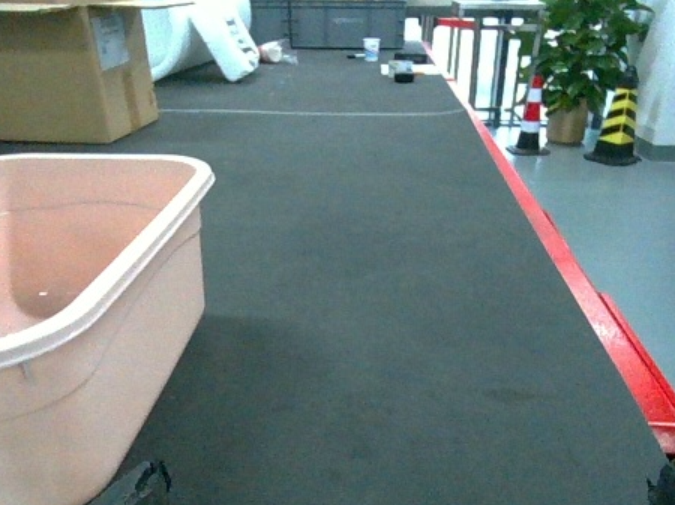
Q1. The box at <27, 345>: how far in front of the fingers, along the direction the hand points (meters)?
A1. ~0.152m

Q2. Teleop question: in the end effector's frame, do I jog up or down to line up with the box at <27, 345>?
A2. down

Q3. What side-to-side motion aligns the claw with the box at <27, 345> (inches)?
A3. 6.1in left

